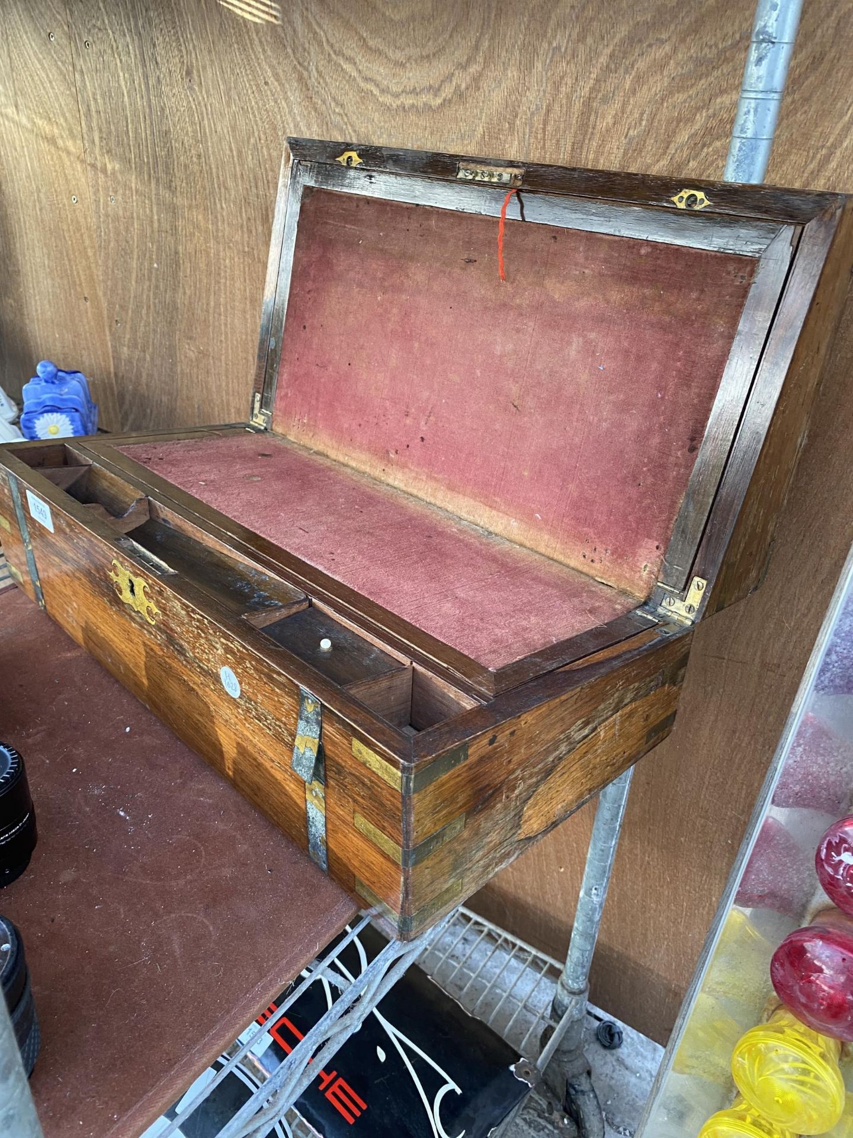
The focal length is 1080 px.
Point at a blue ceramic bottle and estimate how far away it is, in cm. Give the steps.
Location: (57, 404)
Opposite edges: (29, 380), (93, 434)
Span in pixels = √((93 - 29)² + (434 - 380)²) = 84 px
True span ≈ 8.0 cm
Distance from the camera = focal length × true span / span in pixels = 1080 × 8.0 / 84 = 102.9 cm
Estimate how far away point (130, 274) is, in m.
1.058
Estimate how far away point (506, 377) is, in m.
0.631
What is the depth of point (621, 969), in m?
0.842
